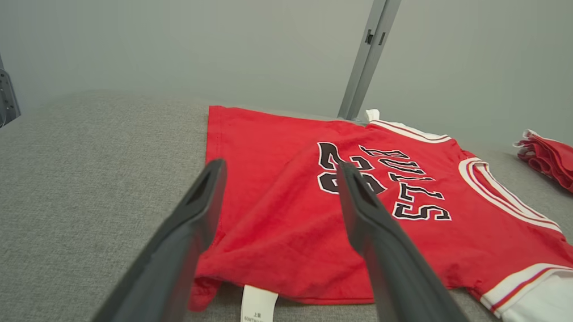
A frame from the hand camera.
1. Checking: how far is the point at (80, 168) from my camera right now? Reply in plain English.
About 10.5 inches.
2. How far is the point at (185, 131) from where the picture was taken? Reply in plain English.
Maybe 14.0 inches.
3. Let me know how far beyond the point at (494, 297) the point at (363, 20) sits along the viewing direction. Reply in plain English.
Roughly 18.6 inches.
